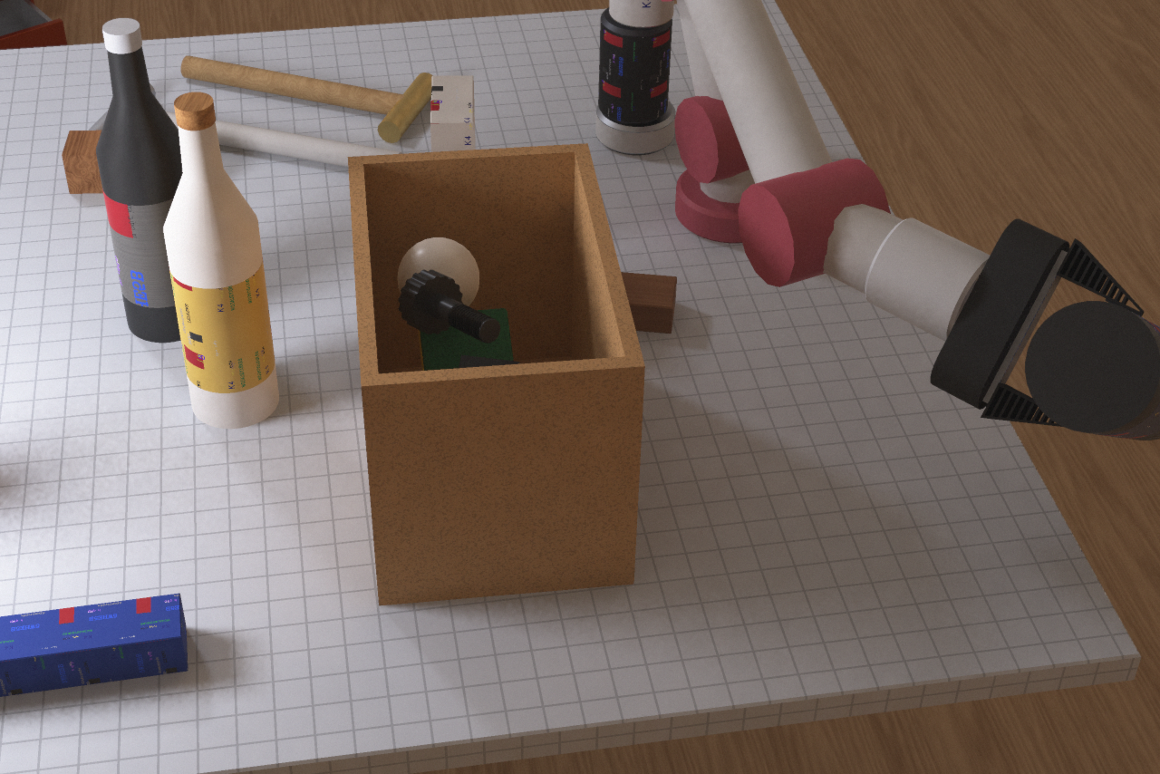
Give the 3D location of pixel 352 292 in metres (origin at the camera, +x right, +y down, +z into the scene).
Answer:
(-0.217, -0.090, 1.678)

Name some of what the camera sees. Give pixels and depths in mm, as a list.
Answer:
- bottle [139, 185]: 1505 mm
- bolt [442, 307]: 1359 mm

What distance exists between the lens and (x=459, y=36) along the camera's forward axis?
207.1cm

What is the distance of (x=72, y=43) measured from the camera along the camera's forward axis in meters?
3.34

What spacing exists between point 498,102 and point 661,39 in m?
0.24

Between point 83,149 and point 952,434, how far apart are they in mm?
905

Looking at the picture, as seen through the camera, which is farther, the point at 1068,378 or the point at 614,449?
the point at 614,449

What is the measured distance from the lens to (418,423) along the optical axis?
1.25 m

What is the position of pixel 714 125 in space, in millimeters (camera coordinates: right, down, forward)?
(128, -248, 1674)

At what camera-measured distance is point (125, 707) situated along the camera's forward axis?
128.2cm

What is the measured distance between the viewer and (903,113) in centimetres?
319.1

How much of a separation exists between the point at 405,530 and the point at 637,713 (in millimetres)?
219

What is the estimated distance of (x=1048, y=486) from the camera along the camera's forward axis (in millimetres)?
2425

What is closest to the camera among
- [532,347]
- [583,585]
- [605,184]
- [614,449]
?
[614,449]

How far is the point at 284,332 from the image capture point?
5.344ft

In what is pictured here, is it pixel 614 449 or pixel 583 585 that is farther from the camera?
pixel 583 585

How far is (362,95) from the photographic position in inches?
75.52

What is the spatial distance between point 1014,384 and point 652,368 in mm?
1152
